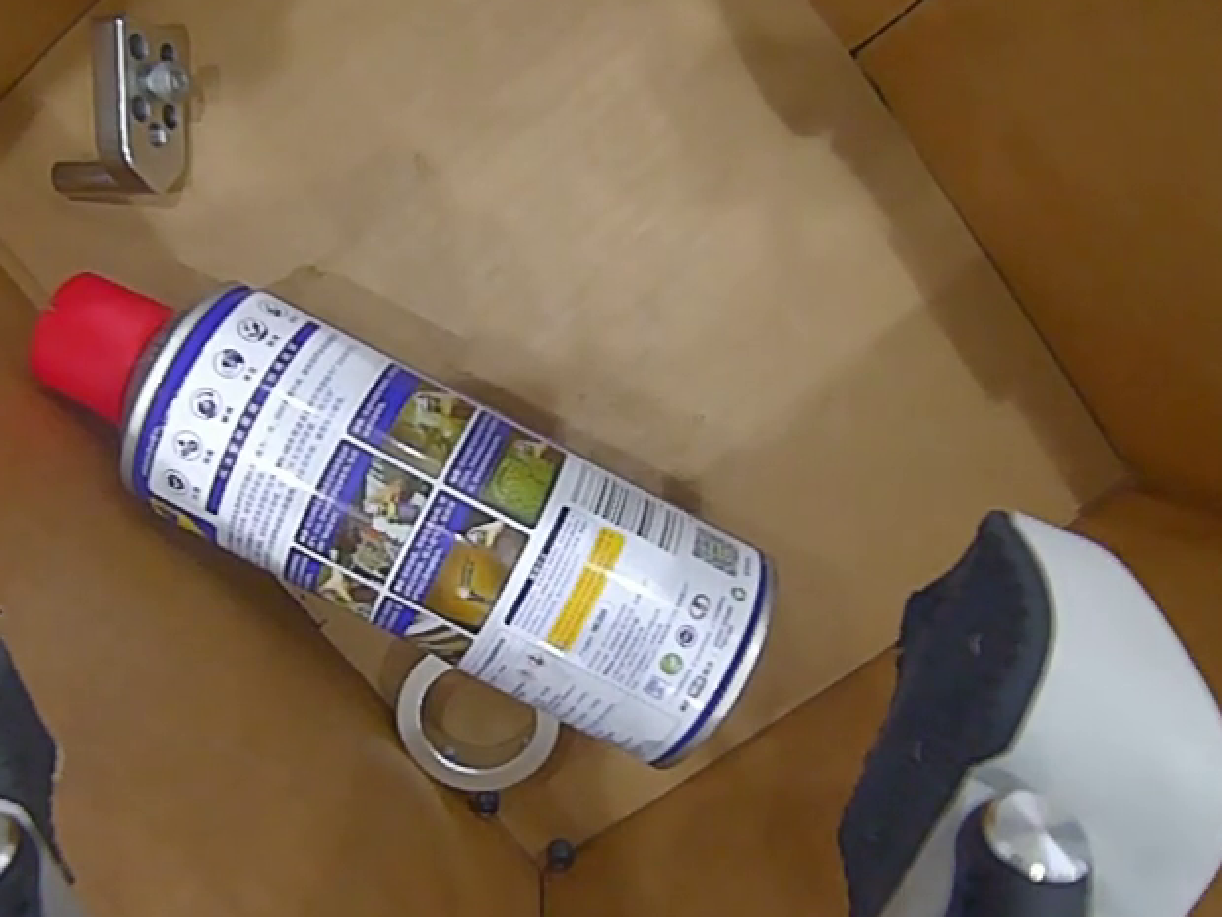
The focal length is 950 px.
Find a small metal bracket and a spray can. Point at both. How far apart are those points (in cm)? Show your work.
Small metal bracket: at (142, 111), depth: about 24.0 cm
Spray can: at (444, 525), depth: about 21.7 cm
Offset across the image: about 13.3 cm
Depth offset = 24.0 - 21.7 = 2.3 cm
Straight-line distance = sqrt(offset across the image^2 + depth offset^2) = sqrt(13.3^2 + 2.3^2) = 13.5 cm
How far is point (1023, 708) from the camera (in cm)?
7.6
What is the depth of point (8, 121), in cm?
25.8
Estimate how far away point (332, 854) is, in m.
0.216
